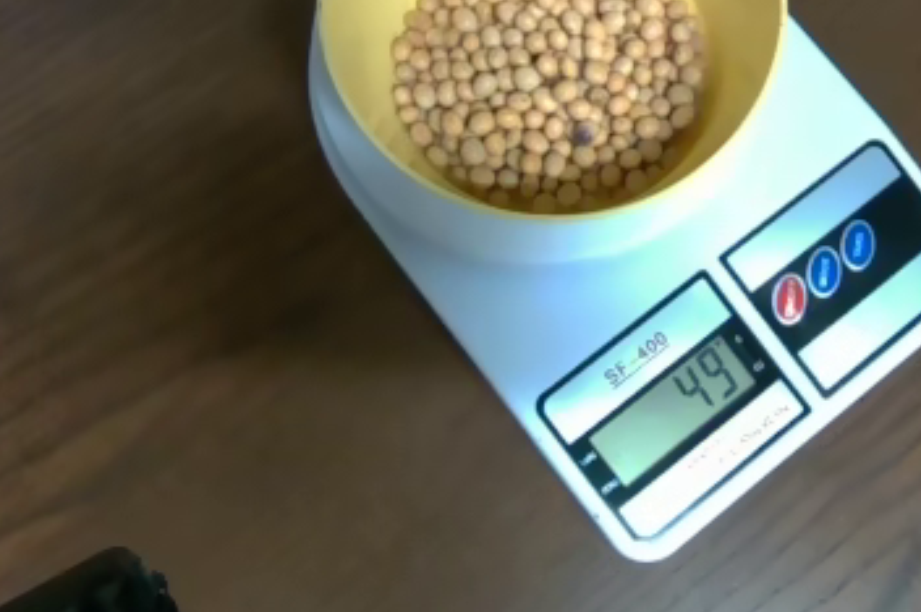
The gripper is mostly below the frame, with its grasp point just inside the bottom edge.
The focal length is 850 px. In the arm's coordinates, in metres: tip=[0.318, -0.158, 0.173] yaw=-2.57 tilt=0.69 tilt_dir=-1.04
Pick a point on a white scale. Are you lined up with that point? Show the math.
White scale: pixel (744, 320)
Going straight down, the gripper lands at: (554, 533)
Error right in the picture ~ 0.059 m
Error up in the picture ~ 0.066 m
Picture right, in the arm's axes = (cos(yaw), sin(yaw)) = (cos(-2.57), sin(-2.57)) = (-0.841, -0.541)
Picture up, in the arm's axes = (-sin(yaw), cos(yaw)) = (0.541, -0.841)
Move = error right * picture right + error up * picture up = 0.059 * (-0.841, -0.541) + 0.066 * (0.541, -0.841) = (-0.014, -0.087) m
Goal = tip + move = (0.318, -0.158) + (-0.014, -0.087) = (0.304, -0.245) m
Length of the move = sqrt((-0.014)**2 + (-0.087)**2) = 0.088 m
Lined up (within 0.02 m)? 0.088 >= 0.02, so no
